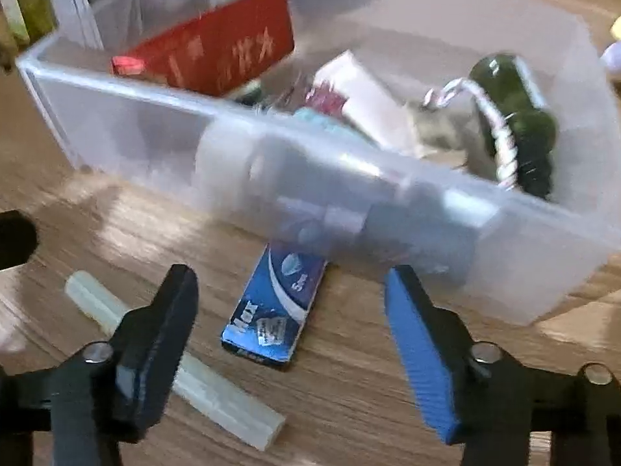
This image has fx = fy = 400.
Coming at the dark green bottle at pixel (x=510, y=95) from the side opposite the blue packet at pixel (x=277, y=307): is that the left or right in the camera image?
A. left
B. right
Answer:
B.
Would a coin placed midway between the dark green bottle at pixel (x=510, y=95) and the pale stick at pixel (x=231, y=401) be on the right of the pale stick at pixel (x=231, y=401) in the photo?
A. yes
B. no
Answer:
A.
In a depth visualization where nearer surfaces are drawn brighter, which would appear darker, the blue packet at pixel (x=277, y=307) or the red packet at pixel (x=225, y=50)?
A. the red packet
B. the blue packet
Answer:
A.
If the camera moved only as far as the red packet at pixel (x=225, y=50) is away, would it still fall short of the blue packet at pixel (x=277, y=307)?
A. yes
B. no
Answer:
B.
